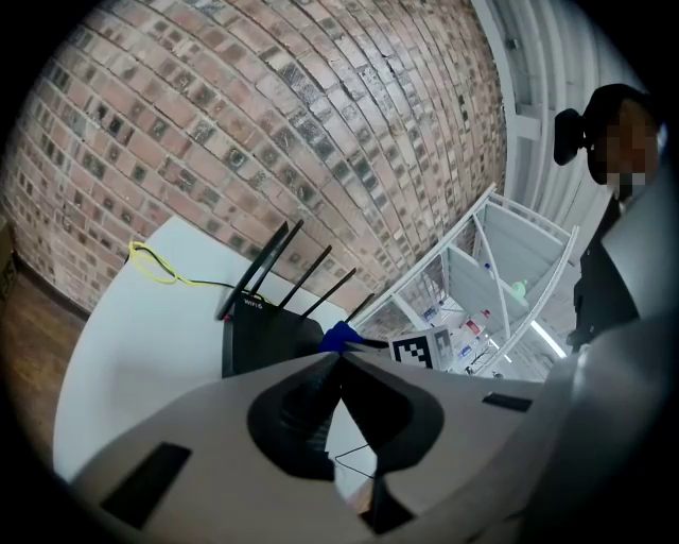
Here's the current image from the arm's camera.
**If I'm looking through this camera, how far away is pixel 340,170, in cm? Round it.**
44 cm

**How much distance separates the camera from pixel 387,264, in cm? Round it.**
80 cm

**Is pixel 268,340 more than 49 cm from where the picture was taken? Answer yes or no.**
no

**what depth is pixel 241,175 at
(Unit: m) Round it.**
0.34 m

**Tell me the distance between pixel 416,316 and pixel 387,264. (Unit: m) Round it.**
0.31 m

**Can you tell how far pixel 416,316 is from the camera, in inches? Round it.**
30 in

